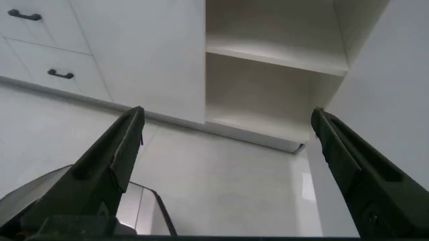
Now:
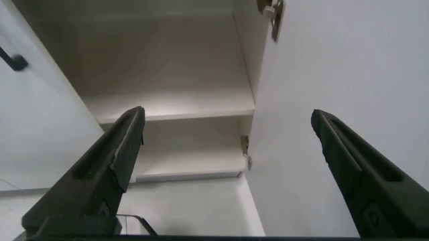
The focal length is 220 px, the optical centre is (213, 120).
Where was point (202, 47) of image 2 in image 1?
[302, 20]
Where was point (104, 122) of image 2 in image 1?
[210, 51]
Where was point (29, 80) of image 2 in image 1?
out of view
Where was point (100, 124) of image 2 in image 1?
[206, 53]
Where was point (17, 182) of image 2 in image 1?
[115, 96]
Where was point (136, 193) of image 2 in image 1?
[197, 140]
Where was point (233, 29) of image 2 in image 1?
[332, 12]
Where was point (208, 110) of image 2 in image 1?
[304, 62]
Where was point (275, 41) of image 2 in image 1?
out of view
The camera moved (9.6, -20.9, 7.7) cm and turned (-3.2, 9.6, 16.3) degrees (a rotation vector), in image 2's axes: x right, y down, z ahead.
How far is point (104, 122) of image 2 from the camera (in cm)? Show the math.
Match in image 1: (210, 51)
Lens distortion: small
Without the rotation = (210, 51) rotated by (3.2, -9.6, -16.3) degrees = (151, 45)
Disparity in y = 45 − 122 = -77 px
Pixels from centre = 45 − 120 = -75 px
Depth = (focal length × move down − pixels from centre × move ahead) ÷ disparity = (220 × (-20.9) − (-75) × 7.7) ÷ (-77) = (-4598 − (-577.5)) ÷ (-77) = -4020.5 ÷ (-77) = 52.2 cm
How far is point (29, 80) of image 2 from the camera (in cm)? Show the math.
Match in image 1: out of view, so can't triangulate
Estimated depth ≈ 36.7 cm
